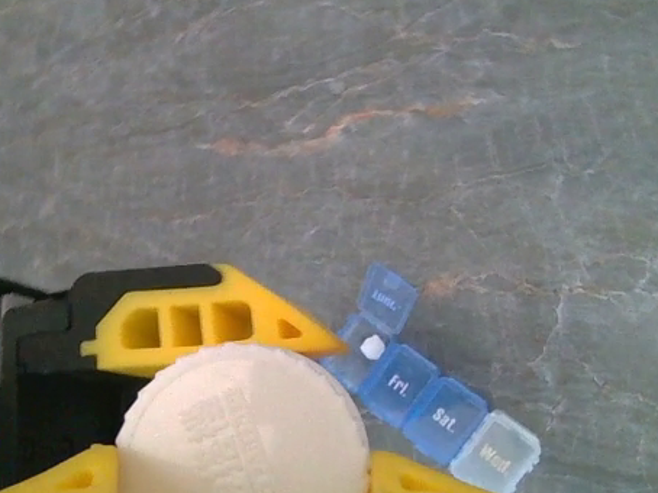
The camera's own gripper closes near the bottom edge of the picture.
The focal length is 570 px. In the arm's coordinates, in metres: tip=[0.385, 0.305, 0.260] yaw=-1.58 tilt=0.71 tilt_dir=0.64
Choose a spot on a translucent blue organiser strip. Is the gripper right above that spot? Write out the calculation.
Translucent blue organiser strip: pixel (436, 395)
Where the gripper would land: (253, 485)
Offset right in the image ~ -0.008 m (measured parallel to the ground, though from here the point appears right of the landing spot)
Offset up in the image ~ -0.009 m (measured parallel to the ground, though from here the point appears above the landing spot)
Image right, in the arm's axes = (cos(yaw), sin(yaw)) = (cos(-1.58), sin(-1.58)) = (-0.009, -1.000)
Image up, in the arm's axes = (-sin(yaw), cos(yaw)) = (1.000, -0.009)
Move = offset right * image right + offset up * image up = -0.008 * (-0.009, -1.000) + (-0.009) * (1.000, -0.009) = (-0.009, 0.008) m
Goal = tip + move = (0.385, 0.305) + (-0.009, 0.008) = (0.376, 0.313) m
Length of the move = sqrt((-0.009)**2 + 0.008**2) = 0.012 m
Lined up (within 0.02 m)? 0.012 < 0.02, so yes
